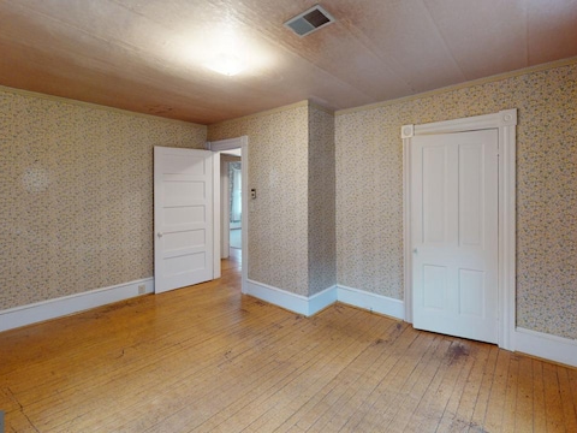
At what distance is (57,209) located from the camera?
12.1ft

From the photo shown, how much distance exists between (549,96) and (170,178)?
4450mm

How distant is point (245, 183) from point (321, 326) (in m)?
2.13

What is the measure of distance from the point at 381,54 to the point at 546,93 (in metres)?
1.43

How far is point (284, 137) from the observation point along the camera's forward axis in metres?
3.71

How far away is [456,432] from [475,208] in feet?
5.98

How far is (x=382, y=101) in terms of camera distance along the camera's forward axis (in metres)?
3.29

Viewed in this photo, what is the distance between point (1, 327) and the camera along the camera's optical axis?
3363 mm

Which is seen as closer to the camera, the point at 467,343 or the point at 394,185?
the point at 467,343

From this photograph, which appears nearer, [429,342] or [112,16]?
[112,16]

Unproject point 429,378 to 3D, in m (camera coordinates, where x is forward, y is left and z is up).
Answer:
(2.19, -1.10, -1.25)

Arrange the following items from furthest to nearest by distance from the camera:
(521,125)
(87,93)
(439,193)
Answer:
1. (87,93)
2. (439,193)
3. (521,125)

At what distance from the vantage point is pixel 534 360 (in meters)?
2.31

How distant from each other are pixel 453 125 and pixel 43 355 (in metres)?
4.28

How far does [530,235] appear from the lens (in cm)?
235

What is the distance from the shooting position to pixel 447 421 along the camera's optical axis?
1766mm

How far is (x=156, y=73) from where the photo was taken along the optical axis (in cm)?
280

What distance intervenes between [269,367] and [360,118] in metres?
2.83

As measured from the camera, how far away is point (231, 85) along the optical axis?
120 inches

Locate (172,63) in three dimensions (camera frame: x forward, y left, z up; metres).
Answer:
(2.56, 0.93, 1.25)

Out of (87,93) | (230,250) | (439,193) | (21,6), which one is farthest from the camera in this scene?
(230,250)

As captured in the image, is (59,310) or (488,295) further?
(59,310)

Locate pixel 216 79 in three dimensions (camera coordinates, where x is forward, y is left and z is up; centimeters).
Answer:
(289, 65, 128)
